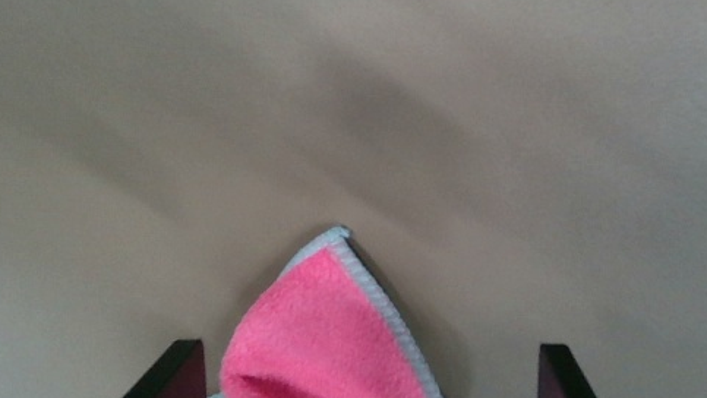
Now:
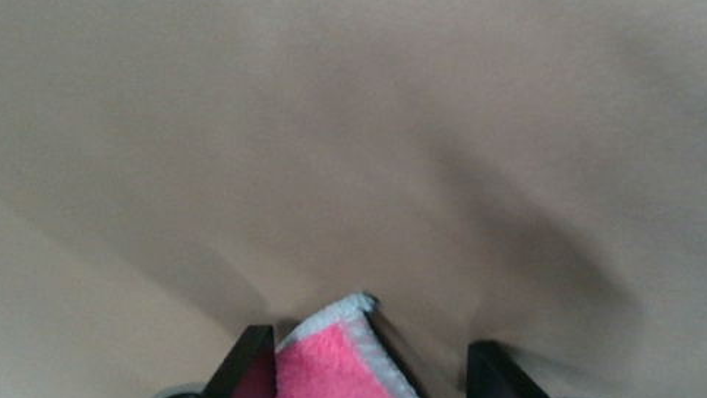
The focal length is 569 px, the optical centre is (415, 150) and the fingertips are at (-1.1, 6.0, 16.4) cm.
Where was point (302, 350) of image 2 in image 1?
[300, 269]
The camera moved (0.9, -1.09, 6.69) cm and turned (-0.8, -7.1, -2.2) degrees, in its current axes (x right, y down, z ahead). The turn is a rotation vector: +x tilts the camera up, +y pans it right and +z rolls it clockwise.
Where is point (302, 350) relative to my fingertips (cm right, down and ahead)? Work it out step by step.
In image 1: (300, 269)
Lens distortion: small
Without the rotation = (300, 269) rotated by (0.8, 7.1, 2.2) degrees = (368, 256)
Shift in y = 256 - 350 = -94 px
Pixels from centre = 256 - 150 = 106 px
Depth = (focal length * move down - pixels from centre * move ahead) / shift = (569 * (-1.09) - 106 * 6.69) / (-94) = (-620.21 - 709.14) / (-94) = -1329.35 / (-94) = 14.1 cm
Right of the camera = (x - centre x) * depth / focal length = (302 - 415) * 14.1 / 569 = -2.8 cm
Down from the camera = (y - centre y) * depth / focal length = (350 - 150) * 14.1 / 569 = 5.0 cm
From the fingertips = (right, down, depth) - fingertips = (-2.8, 5.0, 14.1) - (-1.1, 6.0, 16.4) = (-1.7, -1.0, -2.3) cm
Between the fingers? maybe
